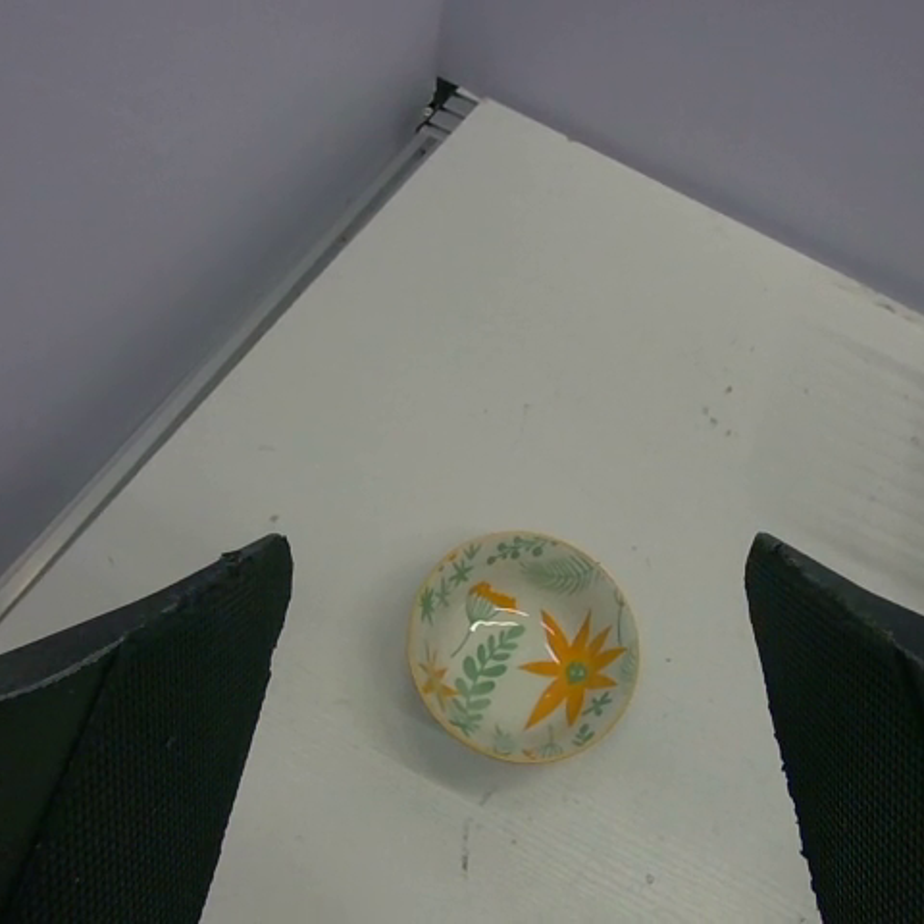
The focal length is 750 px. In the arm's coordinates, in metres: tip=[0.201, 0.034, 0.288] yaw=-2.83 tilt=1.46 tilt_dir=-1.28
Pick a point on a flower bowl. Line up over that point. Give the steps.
Flower bowl: at (524, 645)
Where the gripper would land: (396, 830)
Offset right in the picture ≈ 0.060 m
Offset up in the picture ≈ 0.098 m
Picture right, in the arm's axes = (cos(yaw), sin(yaw)) = (cos(-2.83), sin(-2.83)) = (-0.952, -0.307)
Picture up, in the arm's axes = (-sin(yaw), cos(yaw)) = (0.307, -0.952)
Move = offset right × picture right + offset up × picture up = 0.060 × (-0.952, -0.307) + 0.098 × (0.307, -0.952) = (-0.027, -0.112) m
New position = tip + move = (0.201, 0.034) + (-0.027, -0.112) = (0.174, -0.078) m
Distance to move = √((-0.027)² + (-0.112)²) = 0.115 m
Lined up already (within 0.02 m)? 0.115 ≥ 0.02, so no
